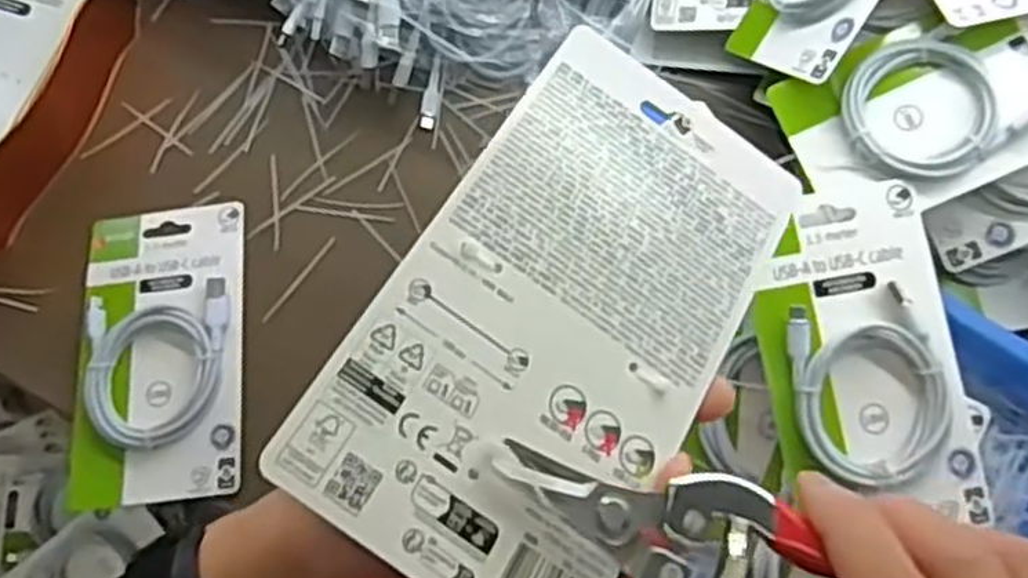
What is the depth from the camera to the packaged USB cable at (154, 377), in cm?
58.5
